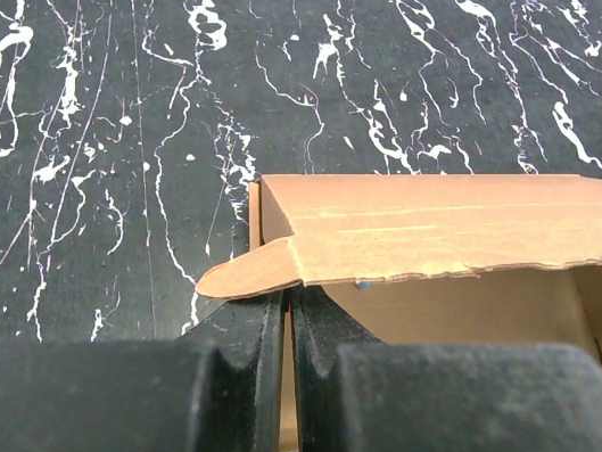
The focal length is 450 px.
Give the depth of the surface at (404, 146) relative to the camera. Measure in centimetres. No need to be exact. 30
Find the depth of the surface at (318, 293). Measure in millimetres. 110
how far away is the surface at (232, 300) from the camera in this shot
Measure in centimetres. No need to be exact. 10
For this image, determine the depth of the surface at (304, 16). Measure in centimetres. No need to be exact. 33
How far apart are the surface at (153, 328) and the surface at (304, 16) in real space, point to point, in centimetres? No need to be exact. 25
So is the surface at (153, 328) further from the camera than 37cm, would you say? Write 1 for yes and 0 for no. 0
